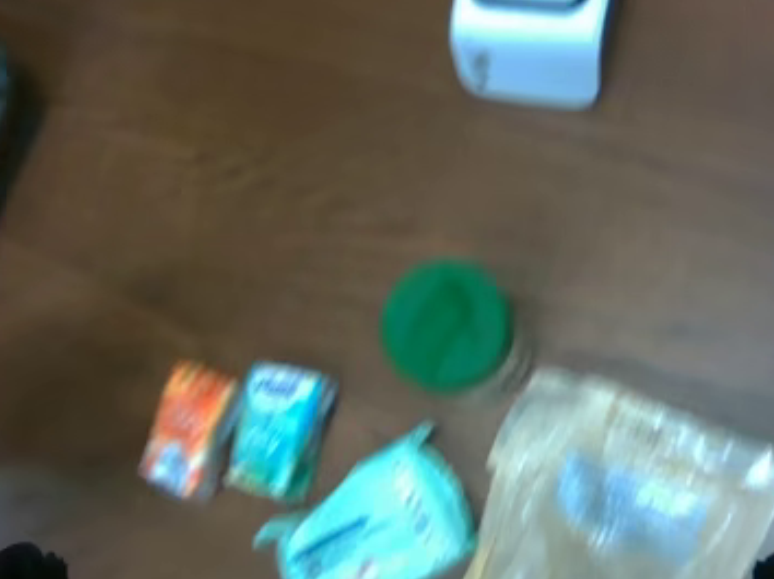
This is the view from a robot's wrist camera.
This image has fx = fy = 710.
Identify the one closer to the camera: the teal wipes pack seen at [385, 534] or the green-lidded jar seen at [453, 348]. The green-lidded jar.
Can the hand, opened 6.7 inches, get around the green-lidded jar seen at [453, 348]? Yep.
